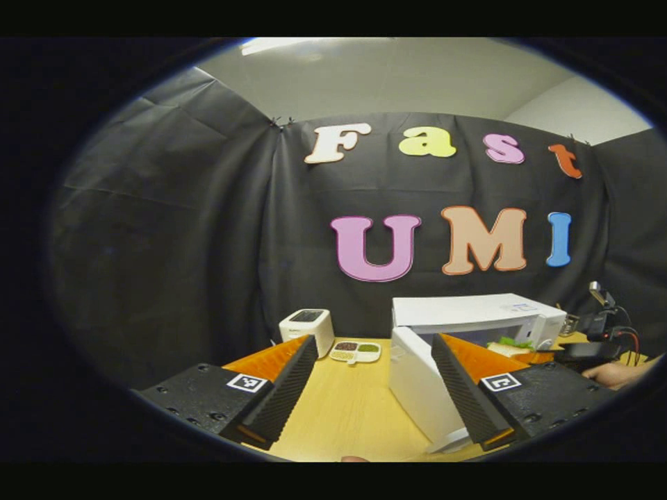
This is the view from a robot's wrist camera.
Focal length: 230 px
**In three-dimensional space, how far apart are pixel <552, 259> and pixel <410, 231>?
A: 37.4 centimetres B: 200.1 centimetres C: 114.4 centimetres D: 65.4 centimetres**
D

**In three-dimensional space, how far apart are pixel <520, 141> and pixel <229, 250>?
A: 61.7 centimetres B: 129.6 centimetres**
B

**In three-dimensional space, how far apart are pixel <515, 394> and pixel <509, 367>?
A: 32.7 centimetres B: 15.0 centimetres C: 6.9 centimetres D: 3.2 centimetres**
D

